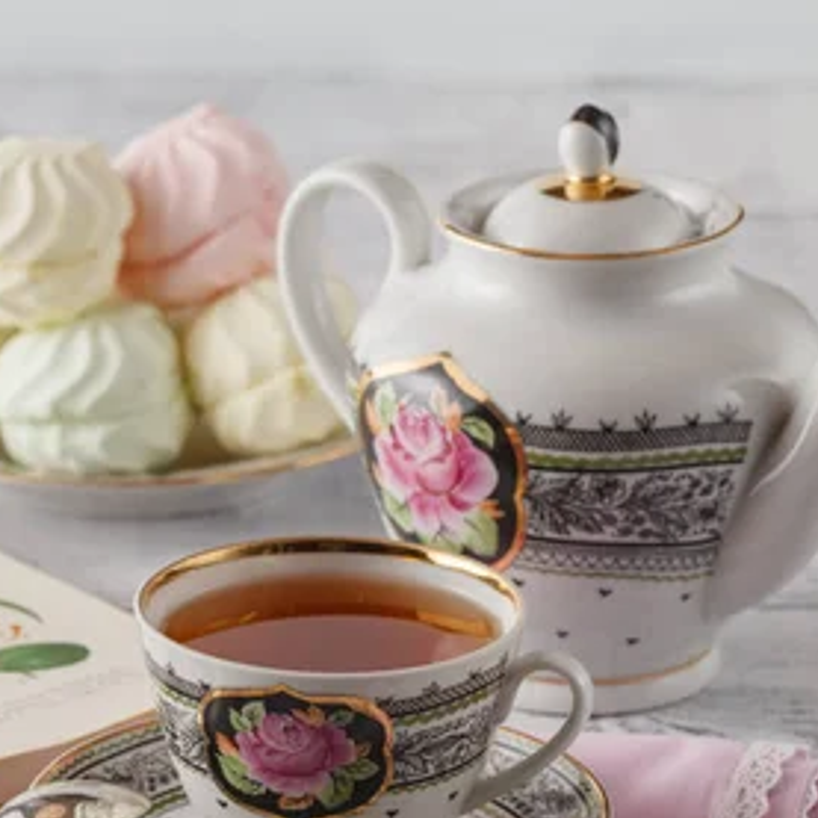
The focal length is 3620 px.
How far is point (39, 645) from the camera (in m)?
1.08
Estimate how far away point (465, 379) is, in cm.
102.5
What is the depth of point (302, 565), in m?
0.94
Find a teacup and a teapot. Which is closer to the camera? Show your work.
Teacup: at (344, 727), depth ≈ 87.4 cm
Teapot: at (592, 403), depth ≈ 100.8 cm
Depths: 87.4 < 100.8
Closer: teacup
